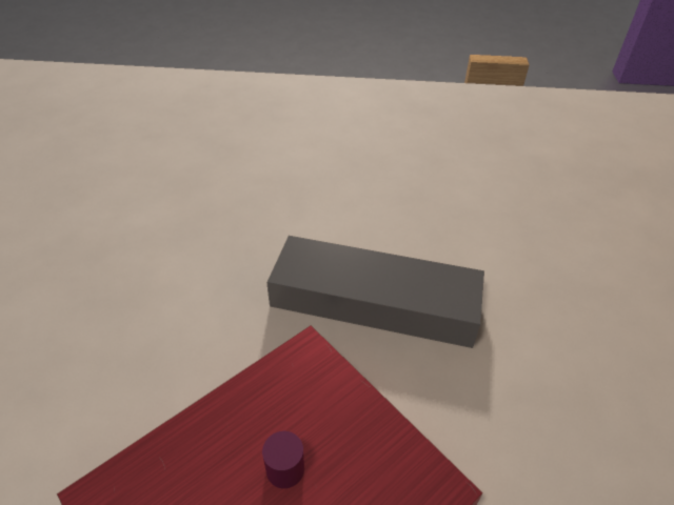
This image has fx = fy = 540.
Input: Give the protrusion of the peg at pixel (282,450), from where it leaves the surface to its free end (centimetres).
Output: 2.2 cm
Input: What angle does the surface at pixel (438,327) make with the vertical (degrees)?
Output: 0°
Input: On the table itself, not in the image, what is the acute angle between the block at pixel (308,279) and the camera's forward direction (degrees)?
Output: 77°
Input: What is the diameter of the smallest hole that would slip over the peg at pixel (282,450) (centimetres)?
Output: 2.0 cm
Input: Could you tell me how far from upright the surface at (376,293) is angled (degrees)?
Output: 90°
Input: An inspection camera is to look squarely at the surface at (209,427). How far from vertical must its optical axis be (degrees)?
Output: 0°
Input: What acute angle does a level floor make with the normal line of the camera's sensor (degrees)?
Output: 45°
